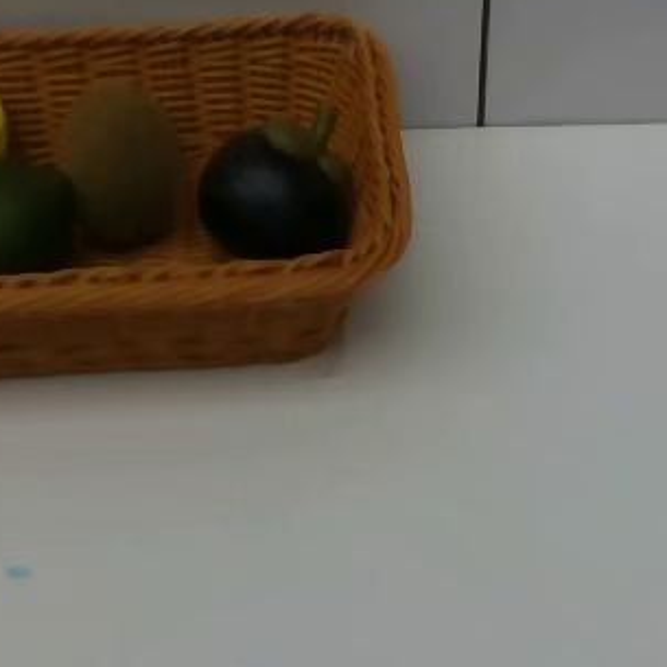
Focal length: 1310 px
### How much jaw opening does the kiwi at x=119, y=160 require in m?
approximately 0.052m

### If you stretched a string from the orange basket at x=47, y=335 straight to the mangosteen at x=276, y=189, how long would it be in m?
approximately 0.111m

